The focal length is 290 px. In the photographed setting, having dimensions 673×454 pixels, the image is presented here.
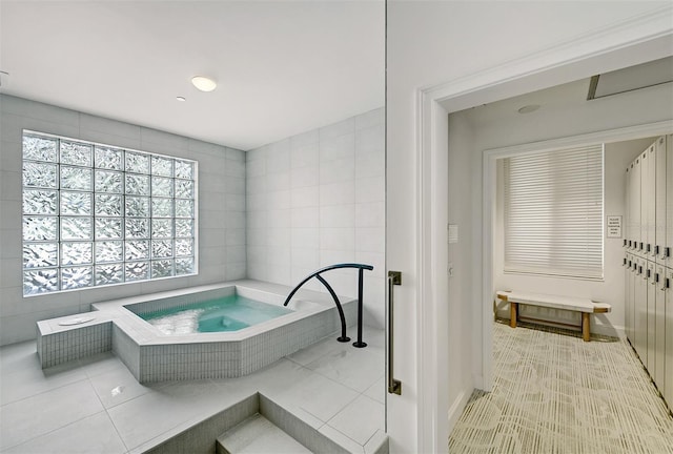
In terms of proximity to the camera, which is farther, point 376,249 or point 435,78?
point 376,249

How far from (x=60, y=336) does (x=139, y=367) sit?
1.03m

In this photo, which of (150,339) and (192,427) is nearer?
(192,427)

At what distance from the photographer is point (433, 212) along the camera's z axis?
54.2 inches

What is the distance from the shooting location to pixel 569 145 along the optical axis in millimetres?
2191

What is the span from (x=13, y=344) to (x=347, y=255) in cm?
380

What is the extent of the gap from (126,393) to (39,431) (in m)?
0.46

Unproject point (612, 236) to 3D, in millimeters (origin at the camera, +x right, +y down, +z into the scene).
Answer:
(3575, 129, 3699)

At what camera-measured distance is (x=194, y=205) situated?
475 centimetres

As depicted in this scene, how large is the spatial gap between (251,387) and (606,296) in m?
4.46

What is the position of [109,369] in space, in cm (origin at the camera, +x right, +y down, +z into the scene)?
(-197, 124, 249)

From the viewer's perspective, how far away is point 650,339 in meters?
2.59

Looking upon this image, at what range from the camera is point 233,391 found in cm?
209

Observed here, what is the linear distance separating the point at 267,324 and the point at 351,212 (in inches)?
70.6

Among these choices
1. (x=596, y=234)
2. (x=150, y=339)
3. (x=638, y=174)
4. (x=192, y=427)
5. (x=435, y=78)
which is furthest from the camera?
(x=596, y=234)

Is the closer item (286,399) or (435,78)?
(435,78)

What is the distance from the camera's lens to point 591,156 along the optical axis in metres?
3.85

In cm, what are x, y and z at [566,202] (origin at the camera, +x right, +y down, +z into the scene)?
(326, -35, 405)

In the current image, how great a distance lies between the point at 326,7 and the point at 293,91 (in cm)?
126

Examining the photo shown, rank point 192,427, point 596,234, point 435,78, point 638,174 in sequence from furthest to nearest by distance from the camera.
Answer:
point 596,234
point 638,174
point 192,427
point 435,78

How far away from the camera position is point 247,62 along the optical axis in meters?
2.59

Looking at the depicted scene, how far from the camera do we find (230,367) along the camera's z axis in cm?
231

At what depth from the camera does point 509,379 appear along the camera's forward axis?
103 inches
